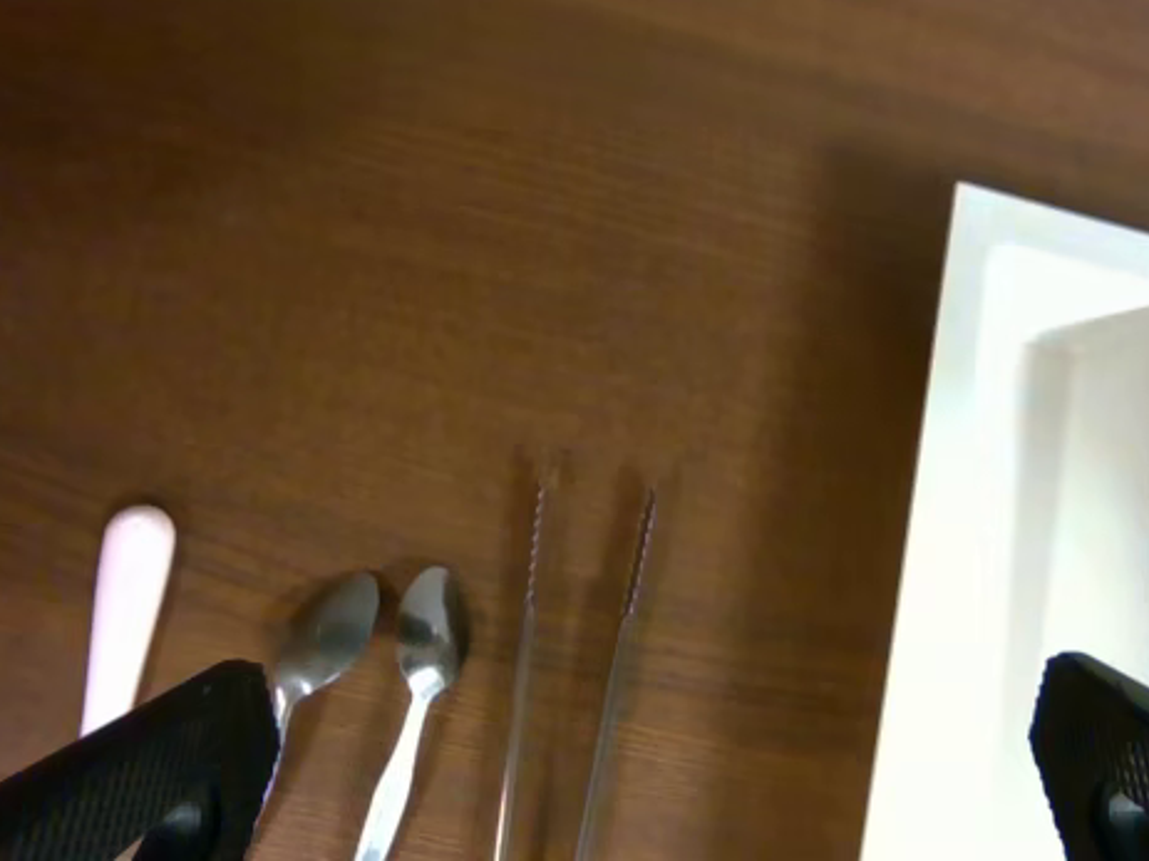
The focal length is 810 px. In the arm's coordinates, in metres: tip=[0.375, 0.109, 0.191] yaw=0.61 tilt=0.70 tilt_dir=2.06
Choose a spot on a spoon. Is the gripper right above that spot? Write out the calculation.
Spoon: pixel (435, 636)
Spot straight below the gripper: (599, 637)
Offset right in the picture ≈ -0.056 m
Offset up in the picture ≈ 0.000 m
Picture right, in the arm's axes = (cos(yaw), sin(yaw)) = (cos(0.61), sin(0.61)) = (0.820, 0.573)
Picture up, in the arm's axes = (-sin(yaw), cos(yaw)) = (-0.573, 0.820)
Move = offset right × picture right + offset up × picture up = -0.056 × (0.820, 0.573) + 0.000 × (-0.573, 0.820) = (-0.046, -0.032) m
Goal = tip + move = (0.375, 0.109) + (-0.046, -0.032) = (0.329, 0.077) m
Length of the move = √((-0.046)² + (-0.032)²) = 0.056 m
Lined up (within 0.02 m)? 0.056 ≥ 0.02, so no
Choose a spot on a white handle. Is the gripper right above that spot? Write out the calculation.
White handle: pixel (137, 542)
Spot straight below the gripper: (599, 637)
Offset right in the picture ≈ -0.159 m
Offset up in the picture ≈ 0.029 m
Picture right, in the arm's axes = (cos(yaw), sin(yaw)) = (cos(0.61), sin(0.61)) = (0.820, 0.573)
Picture up, in the arm's axes = (-sin(yaw), cos(yaw)) = (-0.573, 0.820)
Move = offset right × picture right + offset up × picture up = -0.159 × (0.820, 0.573) + 0.029 × (-0.573, 0.820) = (-0.147, -0.067) m
Goal = tip + move = (0.375, 0.109) + (-0.147, -0.067) = (0.228, 0.042) m
Length of the move = √((-0.147)² + (-0.067)²) = 0.162 m
Lined up (within 0.02 m)? 0.162 ≥ 0.02, so no
